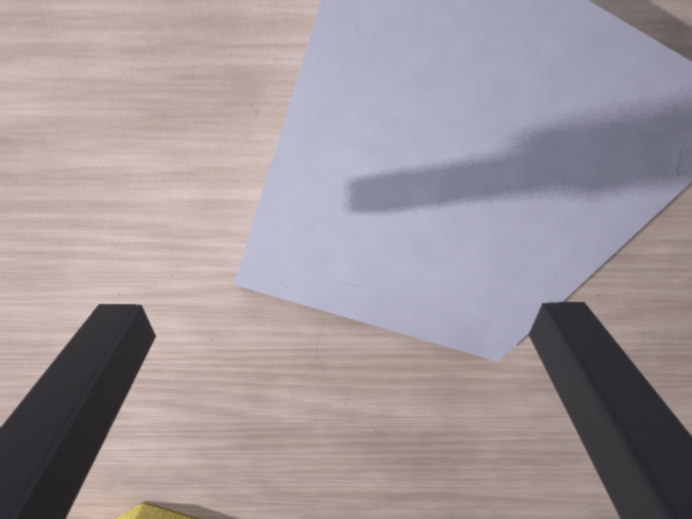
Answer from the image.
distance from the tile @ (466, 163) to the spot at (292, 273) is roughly six centimetres
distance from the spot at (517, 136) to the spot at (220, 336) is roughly thirteen centimetres
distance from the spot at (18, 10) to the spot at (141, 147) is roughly four centimetres
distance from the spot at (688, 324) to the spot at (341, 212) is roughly fifteen centimetres
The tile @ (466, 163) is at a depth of ten centimetres.
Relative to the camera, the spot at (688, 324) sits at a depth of fifteen centimetres.
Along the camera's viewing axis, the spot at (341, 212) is eleven centimetres out.
